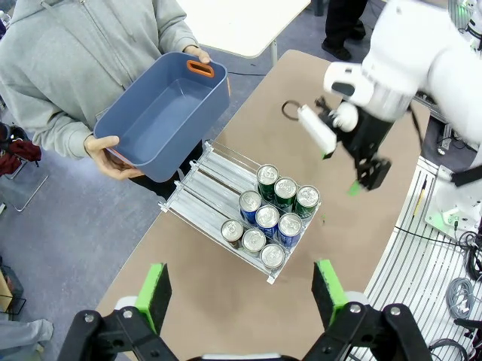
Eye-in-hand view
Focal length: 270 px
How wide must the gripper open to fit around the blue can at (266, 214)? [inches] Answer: Around 2 in across.
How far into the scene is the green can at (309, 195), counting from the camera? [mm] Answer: That's 583 mm.
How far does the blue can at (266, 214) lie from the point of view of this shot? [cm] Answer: About 58 cm from the camera.
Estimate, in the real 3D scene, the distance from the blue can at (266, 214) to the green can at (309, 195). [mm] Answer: About 103 mm.
